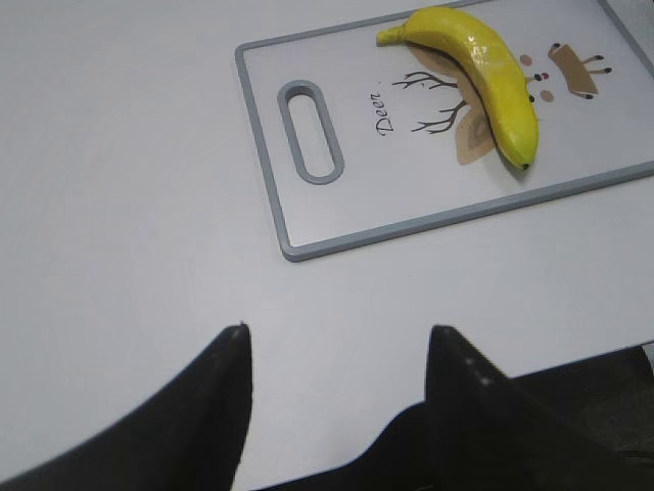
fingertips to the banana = 15.4 inches
